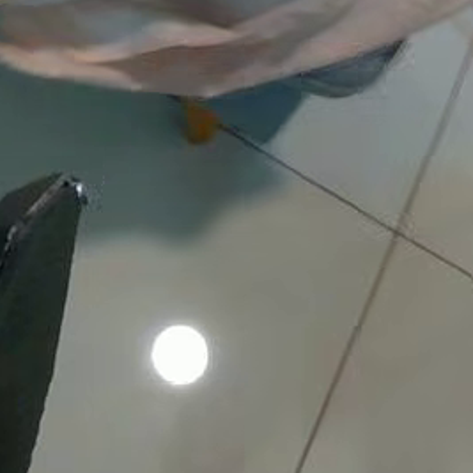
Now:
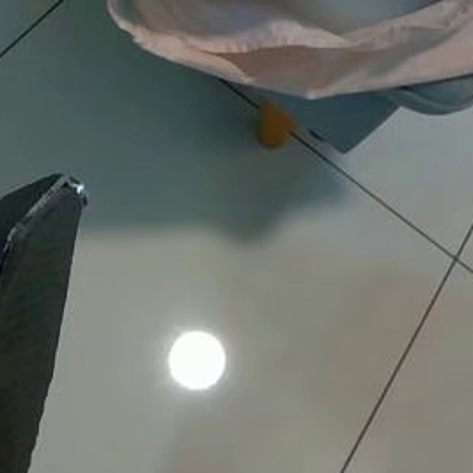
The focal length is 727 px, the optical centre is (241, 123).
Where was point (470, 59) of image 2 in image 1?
[364, 39]
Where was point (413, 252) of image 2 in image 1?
[355, 231]
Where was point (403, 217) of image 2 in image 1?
[341, 196]
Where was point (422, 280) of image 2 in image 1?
[366, 258]
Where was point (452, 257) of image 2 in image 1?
[392, 230]
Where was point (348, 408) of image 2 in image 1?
[302, 396]
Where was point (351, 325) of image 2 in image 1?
[298, 312]
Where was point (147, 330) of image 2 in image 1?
[90, 344]
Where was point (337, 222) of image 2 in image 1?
[275, 210]
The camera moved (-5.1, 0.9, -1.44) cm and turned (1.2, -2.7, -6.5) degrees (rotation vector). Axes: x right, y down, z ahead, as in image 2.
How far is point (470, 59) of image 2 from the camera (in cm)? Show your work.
In image 1: (364, 39)
Lens distortion: small
Corrected for the turn = (364, 39) rotated by (-1.2, 2.7, 6.5) degrees = (407, 70)
Parallax in x = 407 - 470 = -63 px
Pixels from centre = 407 - 241 = 166 px
Depth = (focal length × move right - pixels from centre × move ahead) / parallax = (727 × (-5.1) - 166 × (-1.44)) / (-63) = (-3707.7 - (-239.04)) / (-63) = -3468.66 / (-63) = 55.1 cm
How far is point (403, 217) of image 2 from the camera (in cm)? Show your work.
In image 1: (341, 196)
Lens distortion: small
Corrected for the turn = (341, 196) rotated by (-1.2, 2.7, 6.5) degrees = (366, 225)
Parallax in x = 366 - 403 = -37 px
Pixels from centre = 366 - 241 = 125 px
Depth = (focal length × move right - pixels from centre × move ahead) / parallax = (727 × (-5.1) - 125 × (-1.44)) / (-37) = (-3707.7 - (-180)) / (-37) = -3527.7 / (-37) = 95.3 cm
